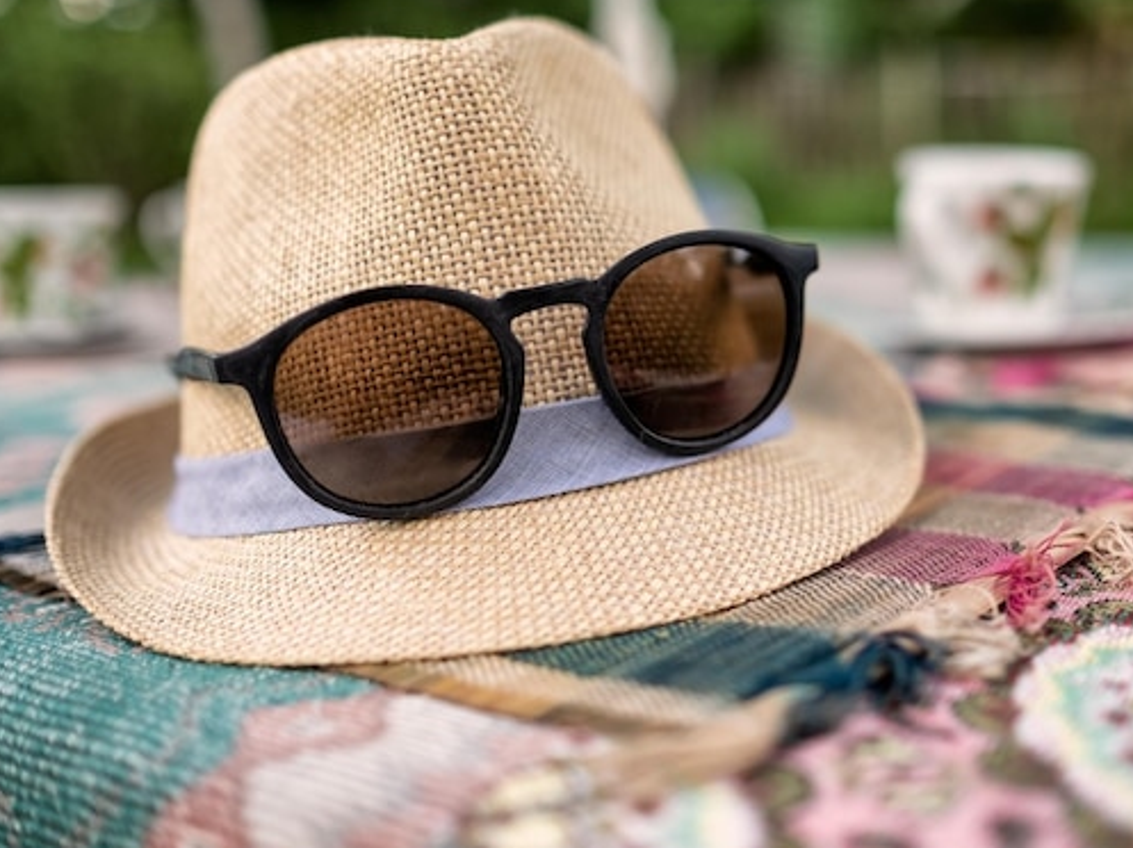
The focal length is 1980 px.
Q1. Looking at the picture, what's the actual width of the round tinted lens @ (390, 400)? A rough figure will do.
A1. 5 centimeters.

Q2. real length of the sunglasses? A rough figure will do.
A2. 15 centimeters.

